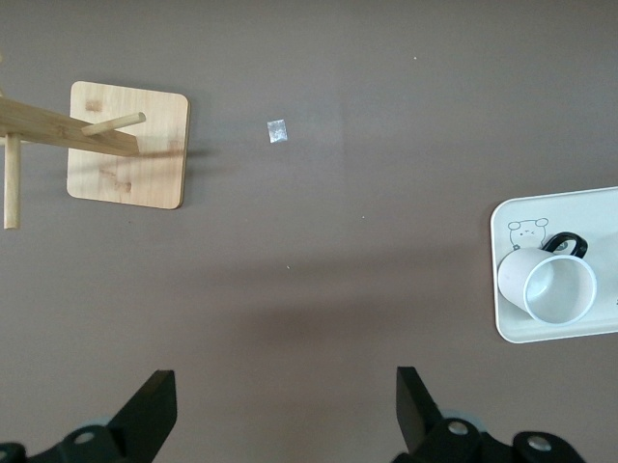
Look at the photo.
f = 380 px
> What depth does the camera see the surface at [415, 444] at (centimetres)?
11.8 centimetres
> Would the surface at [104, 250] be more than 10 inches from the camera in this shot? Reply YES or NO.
YES
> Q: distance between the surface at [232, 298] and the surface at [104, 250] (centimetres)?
20.0 centimetres
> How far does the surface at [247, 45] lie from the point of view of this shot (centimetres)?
51.2 centimetres
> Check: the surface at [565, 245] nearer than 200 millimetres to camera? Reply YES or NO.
NO
